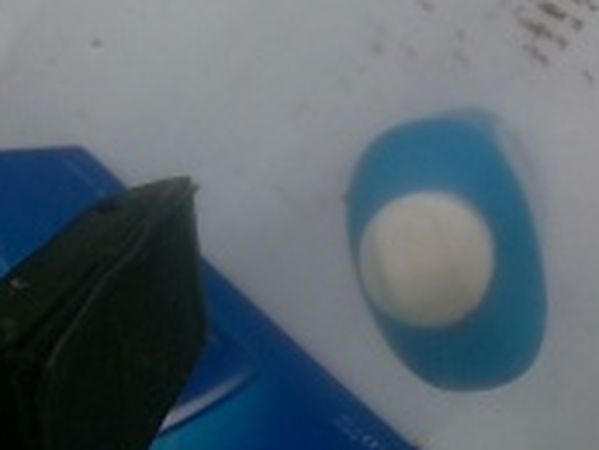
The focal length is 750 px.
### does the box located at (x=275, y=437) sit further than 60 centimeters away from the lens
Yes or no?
No.

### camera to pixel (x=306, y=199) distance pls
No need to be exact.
39 centimeters.

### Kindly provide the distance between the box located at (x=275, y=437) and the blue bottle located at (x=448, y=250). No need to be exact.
17 centimeters.

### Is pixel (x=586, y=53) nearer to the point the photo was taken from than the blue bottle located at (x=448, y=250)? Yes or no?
No.

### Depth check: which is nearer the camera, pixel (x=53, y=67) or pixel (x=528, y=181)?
Pixel (x=528, y=181).

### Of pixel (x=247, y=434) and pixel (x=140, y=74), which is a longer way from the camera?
Pixel (x=140, y=74).

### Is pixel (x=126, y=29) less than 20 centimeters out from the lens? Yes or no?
No.

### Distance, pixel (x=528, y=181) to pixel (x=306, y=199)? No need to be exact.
11 centimeters.

